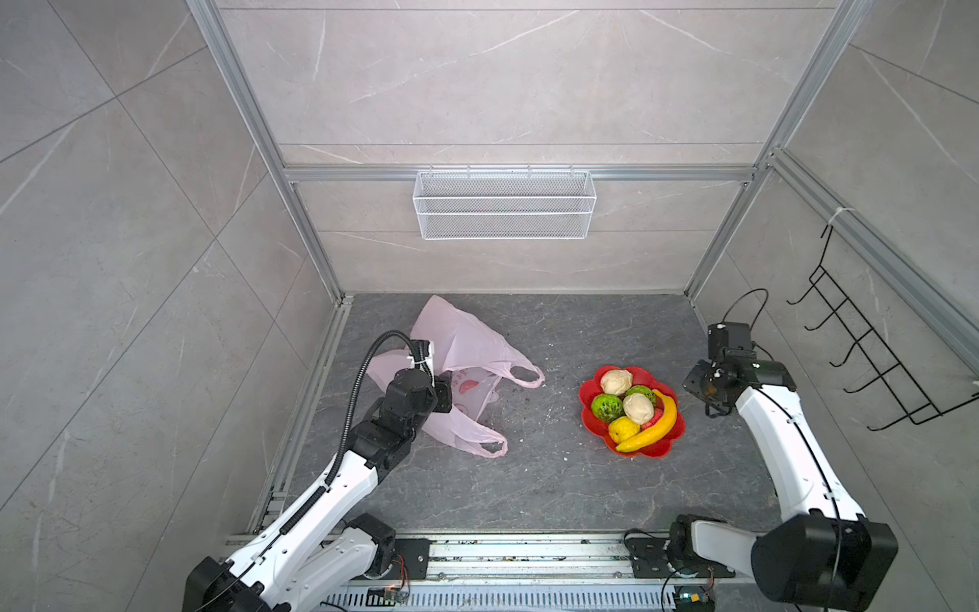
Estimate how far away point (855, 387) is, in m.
0.711
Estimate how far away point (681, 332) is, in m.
1.137
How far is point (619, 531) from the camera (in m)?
0.786
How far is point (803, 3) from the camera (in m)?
0.704
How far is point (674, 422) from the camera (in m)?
0.864
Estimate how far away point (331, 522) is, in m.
0.481
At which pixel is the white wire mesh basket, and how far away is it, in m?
(449, 210), 0.955 m
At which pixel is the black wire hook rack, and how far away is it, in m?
(918, 409), 0.596 m
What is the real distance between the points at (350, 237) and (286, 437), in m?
0.581
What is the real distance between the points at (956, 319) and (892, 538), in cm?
37.0
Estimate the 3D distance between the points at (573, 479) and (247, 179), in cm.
100.4
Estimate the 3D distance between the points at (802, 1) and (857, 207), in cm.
40.4
